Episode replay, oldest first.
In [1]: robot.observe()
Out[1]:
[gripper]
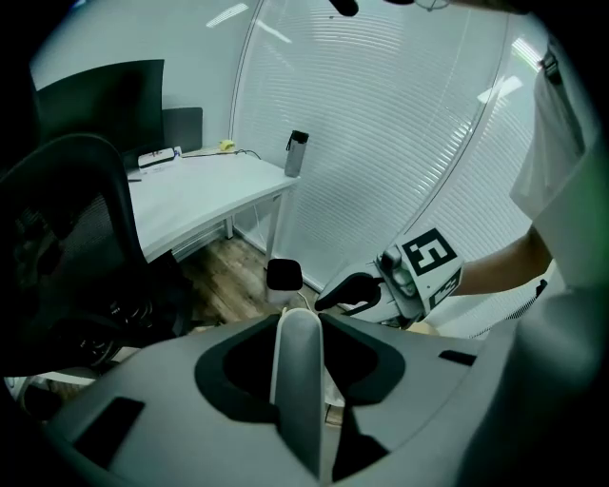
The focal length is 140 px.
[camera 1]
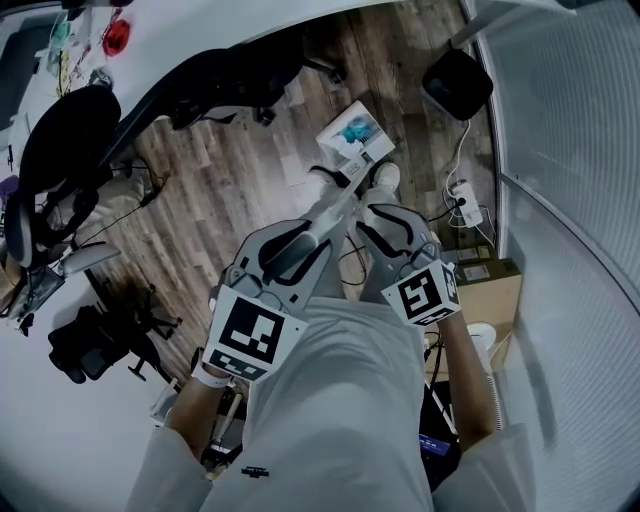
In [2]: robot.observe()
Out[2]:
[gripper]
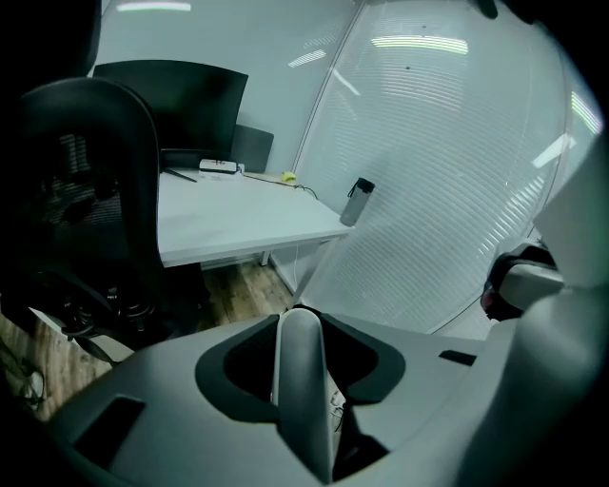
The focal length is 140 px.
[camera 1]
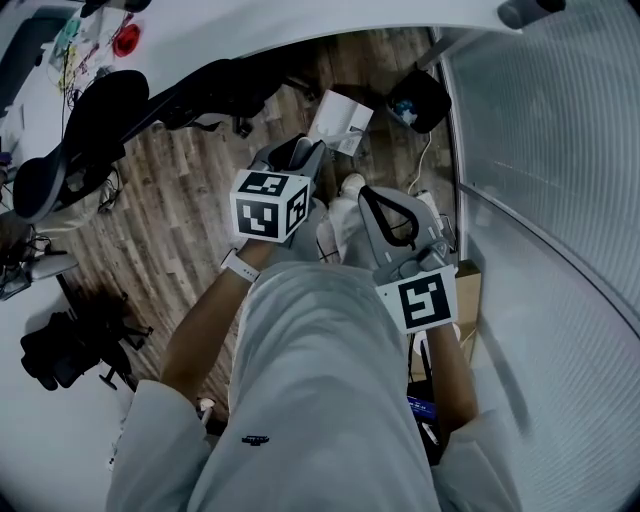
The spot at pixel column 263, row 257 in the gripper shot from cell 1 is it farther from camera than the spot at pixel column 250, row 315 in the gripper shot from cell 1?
Yep
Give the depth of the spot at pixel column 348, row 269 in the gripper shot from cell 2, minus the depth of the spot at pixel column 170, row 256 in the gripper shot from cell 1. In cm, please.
25.5
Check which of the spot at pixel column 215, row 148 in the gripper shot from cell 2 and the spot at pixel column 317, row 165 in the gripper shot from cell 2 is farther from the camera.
spot at pixel column 317, row 165 in the gripper shot from cell 2
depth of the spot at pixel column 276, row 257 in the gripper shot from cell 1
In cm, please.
119.2
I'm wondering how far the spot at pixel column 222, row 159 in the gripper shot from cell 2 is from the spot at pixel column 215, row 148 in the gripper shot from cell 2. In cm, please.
8.2
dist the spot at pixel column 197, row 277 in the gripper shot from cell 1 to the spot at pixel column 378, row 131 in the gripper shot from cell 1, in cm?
138.5
